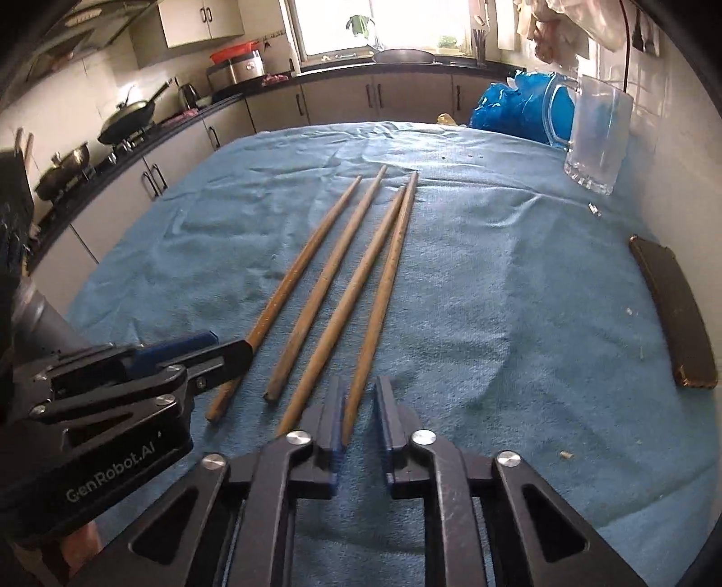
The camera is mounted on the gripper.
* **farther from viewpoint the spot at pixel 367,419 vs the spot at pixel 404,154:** The spot at pixel 404,154.
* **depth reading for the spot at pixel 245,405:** 0.130 m.
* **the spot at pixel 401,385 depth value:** 0.128 m.
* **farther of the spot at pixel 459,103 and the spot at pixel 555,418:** The spot at pixel 459,103.
